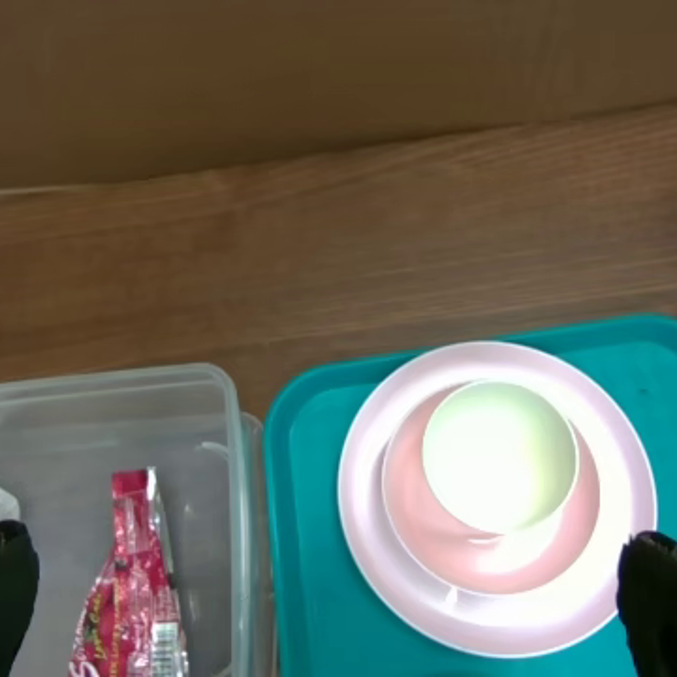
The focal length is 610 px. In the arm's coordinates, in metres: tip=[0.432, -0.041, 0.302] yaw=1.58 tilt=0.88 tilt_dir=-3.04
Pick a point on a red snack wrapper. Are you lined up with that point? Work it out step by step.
Red snack wrapper: at (130, 642)
Where the gripper would land if it went straight down: (383, 595)
Error right in the image ≈ -0.149 m
Error up in the image ≈ -0.027 m
Image right, in the arm's axes = (cos(yaw), sin(yaw)) = (cos(1.58), sin(1.58)) = (-0.009, 1.000)
Image up, in the arm's axes = (-sin(yaw), cos(yaw)) = (-1.000, -0.009)
Move = error right * image right + error up * image up = -0.149 * (-0.009, 1.000) + (-0.027) * (-1.000, -0.009) = (0.028, -0.149) m
Goal = tip + move = (0.432, -0.041) + (0.028, -0.149) = (0.460, -0.190) m
Length of the move = sqrt(0.028^2 + (-0.149)^2) = 0.152 m
Lined up (within 0.02 m)? 0.152 >= 0.02, so no
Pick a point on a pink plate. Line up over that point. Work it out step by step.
Pink plate: at (527, 623)
Where the gripper would land if it went straight down: (383, 595)
Error right in the image ≈ 0.080 m
Error up in the image ≈ -0.014 m
Image right, in the arm's axes = (cos(yaw), sin(yaw)) = (cos(1.58), sin(1.58)) = (-0.009, 1.000)
Image up, in the arm's axes = (-sin(yaw), cos(yaw)) = (-1.000, -0.009)
Move = error right * image right + error up * image up = 0.080 * (-0.009, 1.000) + (-0.014) * (-1.000, -0.009) = (0.013, 0.080) m
Goal = tip + move = (0.432, -0.041) + (0.013, 0.080) = (0.445, 0.039) m
Length of the move = sqrt(0.013^2 + 0.080^2) = 0.081 m
Lined up already (within 0.02 m)? 0.081 >= 0.02, so no
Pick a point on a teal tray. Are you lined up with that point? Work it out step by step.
Teal tray: at (653, 360)
Where the gripper would land if it went straight down: (383, 595)
Error right in the image ≈ 0.181 m
Error up in the image ≈ 0.145 m
Image right, in the arm's axes = (cos(yaw), sin(yaw)) = (cos(1.58), sin(1.58)) = (-0.009, 1.000)
Image up, in the arm's axes = (-sin(yaw), cos(yaw)) = (-1.000, -0.009)
Move = error right * image right + error up * image up = 0.181 * (-0.009, 1.000) + 0.145 * (-1.000, -0.009) = (-0.147, 0.180) m
Goal = tip + move = (0.432, -0.041) + (-0.147, 0.180) = (0.285, 0.139) m
Length of the move = sqrt((-0.147)^2 + 0.180^2) = 0.232 m
Lined up (within 0.02 m)? 0.232 >= 0.02, so no
